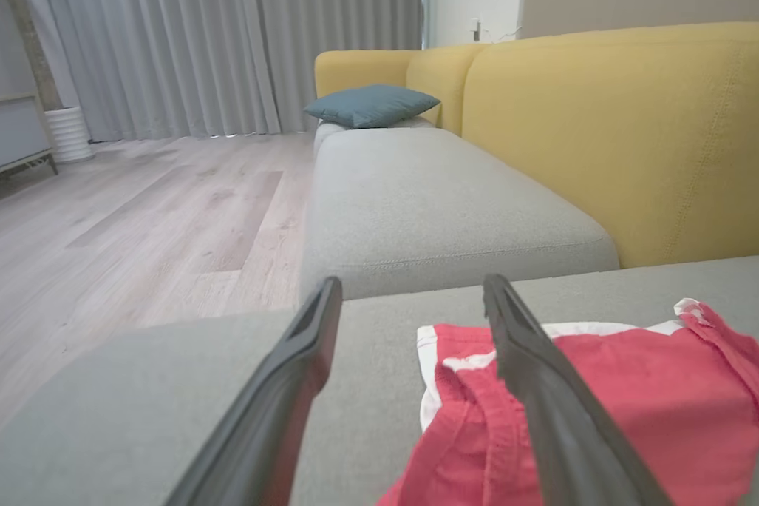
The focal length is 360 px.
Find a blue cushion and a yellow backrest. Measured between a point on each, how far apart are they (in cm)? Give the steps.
Blue cushion: pixel (370, 104), depth ~ 155.9 cm
Yellow backrest: pixel (647, 137), depth ~ 61.2 cm
Gap across the image ~ 73.5 cm
Depth gap = 155.9 - 61.2 = 94.7 cm
Distance = sqrt(gap across the image**2 + depth gap**2) = sqrt(73.5**2 + 94.7**2) = 119.9 cm
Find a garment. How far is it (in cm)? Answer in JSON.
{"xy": [639, 410], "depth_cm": 20.2}
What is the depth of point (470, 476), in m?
0.193
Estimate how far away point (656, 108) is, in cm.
58.9
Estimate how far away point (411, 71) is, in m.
2.362
